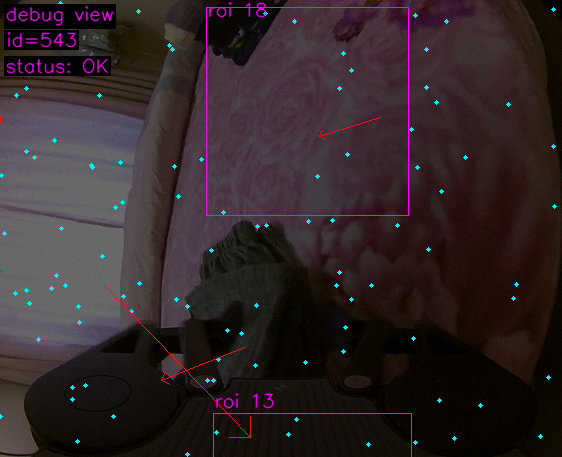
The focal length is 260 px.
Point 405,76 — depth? 13 cm
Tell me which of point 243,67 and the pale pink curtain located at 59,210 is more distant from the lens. the pale pink curtain located at 59,210
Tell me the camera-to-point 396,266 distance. 14 cm
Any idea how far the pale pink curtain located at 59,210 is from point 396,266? 188 cm
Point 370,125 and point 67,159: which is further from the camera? point 67,159
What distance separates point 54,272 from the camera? 127 cm
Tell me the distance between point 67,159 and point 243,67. 160 cm
